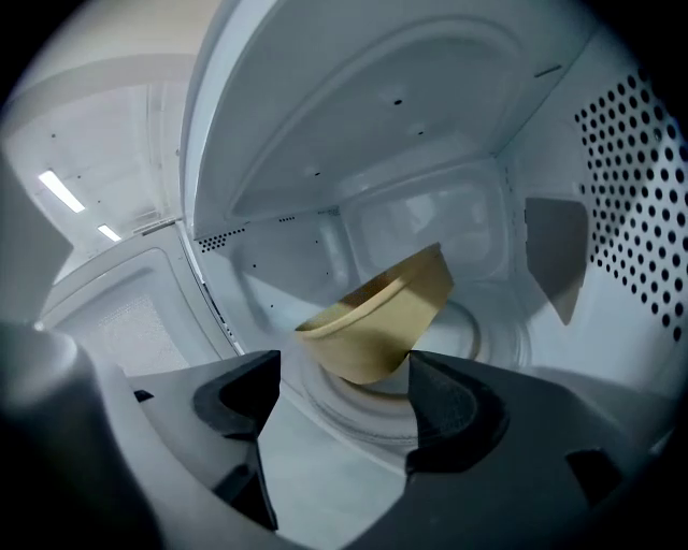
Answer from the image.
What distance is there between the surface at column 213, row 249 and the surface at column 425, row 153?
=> 11.4 inches
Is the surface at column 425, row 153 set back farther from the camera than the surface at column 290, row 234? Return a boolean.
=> false
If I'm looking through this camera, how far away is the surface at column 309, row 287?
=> 11.1 inches
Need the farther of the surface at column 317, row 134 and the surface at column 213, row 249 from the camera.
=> the surface at column 213, row 249
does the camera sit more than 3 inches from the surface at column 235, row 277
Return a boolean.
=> true
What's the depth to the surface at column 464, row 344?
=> 5.4 inches
